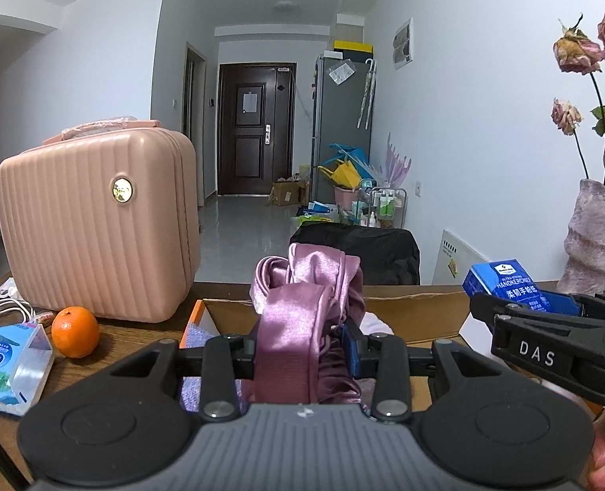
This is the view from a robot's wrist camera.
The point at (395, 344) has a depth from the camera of 10 cm.
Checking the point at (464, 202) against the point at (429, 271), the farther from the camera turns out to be the point at (429, 271).
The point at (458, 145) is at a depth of 120 cm.
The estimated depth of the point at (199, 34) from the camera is 281 cm.
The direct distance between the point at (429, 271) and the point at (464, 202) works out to 47 cm.
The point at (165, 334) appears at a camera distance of 32 cm.
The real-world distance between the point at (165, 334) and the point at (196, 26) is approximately 374 cm.
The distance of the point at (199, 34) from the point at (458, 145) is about 334 cm.
